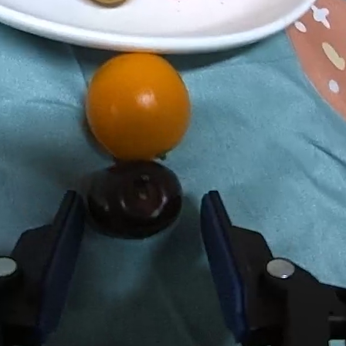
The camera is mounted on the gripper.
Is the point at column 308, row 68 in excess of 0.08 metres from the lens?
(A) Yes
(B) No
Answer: (A)
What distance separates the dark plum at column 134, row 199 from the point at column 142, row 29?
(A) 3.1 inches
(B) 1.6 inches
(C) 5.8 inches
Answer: (A)
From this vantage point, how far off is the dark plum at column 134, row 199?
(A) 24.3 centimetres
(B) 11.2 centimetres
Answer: (B)
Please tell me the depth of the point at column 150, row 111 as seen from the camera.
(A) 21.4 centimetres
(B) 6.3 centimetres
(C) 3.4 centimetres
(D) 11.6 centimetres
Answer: (D)
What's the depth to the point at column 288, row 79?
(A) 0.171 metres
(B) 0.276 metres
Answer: (A)
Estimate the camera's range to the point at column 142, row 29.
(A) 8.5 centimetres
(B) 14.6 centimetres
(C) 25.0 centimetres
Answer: (B)
